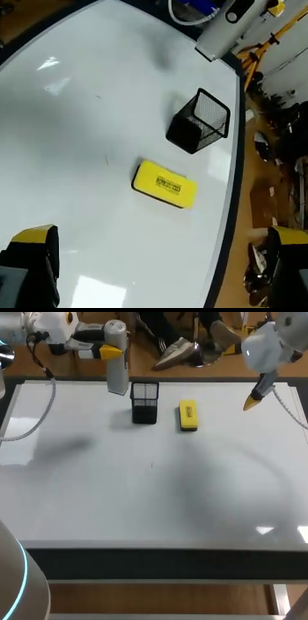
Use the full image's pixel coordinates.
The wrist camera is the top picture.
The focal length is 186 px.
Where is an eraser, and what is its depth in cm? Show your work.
Position in the image: (165, 183)
Edges: (159, 200), (171, 172)
Size in pixels = sqrt((171 - 159)^2 + (200 - 172)^2) = 30 px
Physical size ≈ 5.2 cm
Distance = focal length * physical size / size in pixels = 186 * 5.2 / 30 = 32.2 cm
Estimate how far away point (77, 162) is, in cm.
27.4
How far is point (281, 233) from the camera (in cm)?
7.2
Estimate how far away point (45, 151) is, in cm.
25.5
